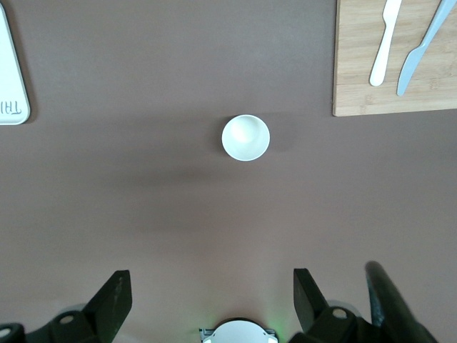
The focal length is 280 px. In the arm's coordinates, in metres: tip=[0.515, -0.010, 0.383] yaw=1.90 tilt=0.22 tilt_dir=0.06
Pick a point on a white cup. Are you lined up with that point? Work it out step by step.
White cup: at (245, 133)
Going straight down, the gripper lands at: (232, 145)
Error right in the picture ≈ 0.022 m
Error up in the picture ≈ 0.014 m
Picture right, in the arm's axes = (cos(yaw), sin(yaw)) = (cos(1.90), sin(1.90)) = (-0.323, 0.946)
Picture up, in the arm's axes = (-sin(yaw), cos(yaw)) = (-0.946, -0.323)
Move = error right · picture right + error up · picture up = 0.022 · (-0.323, 0.946) + 0.014 · (-0.946, -0.323) = (-0.020, 0.016) m
Target = tip + move = (0.515, -0.010) + (-0.020, 0.016) = (0.495, 0.006) m
Length of the move = √((-0.020)² + 0.016²) = 0.026 m
Lined up (within 0.02 m)? 0.026 ≥ 0.02, so no
